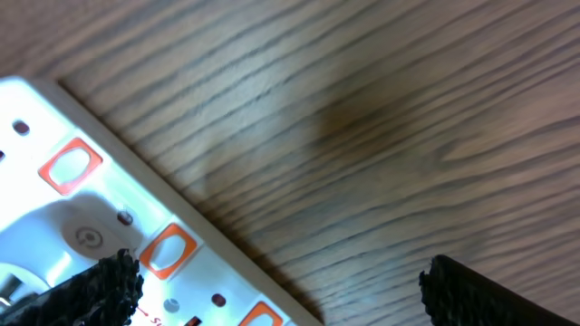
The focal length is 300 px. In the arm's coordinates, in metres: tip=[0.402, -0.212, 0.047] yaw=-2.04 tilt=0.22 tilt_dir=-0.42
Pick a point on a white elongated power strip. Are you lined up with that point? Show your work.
White elongated power strip: at (91, 205)
Going straight down, the gripper lands at: (288, 210)
Error right in the picture ≈ -0.081 m
Error up in the picture ≈ 0.011 m
Picture right, in the arm's axes = (cos(yaw), sin(yaw)) = (cos(-2.04), sin(-2.04)) = (-0.452, -0.892)
Picture up, in the arm's axes = (-sin(yaw), cos(yaw)) = (0.892, -0.452)
Move = error right · picture right + error up · picture up = -0.081 · (-0.452, -0.892) + 0.011 · (0.892, -0.452) = (0.046, 0.067) m
Target = tip + move = (0.402, -0.212) + (0.046, 0.067) = (0.448, -0.145) m
Length of the move = √(0.046² + 0.067²) = 0.081 m
Lined up (within 0.02 m)? 0.081 ≥ 0.02, so no
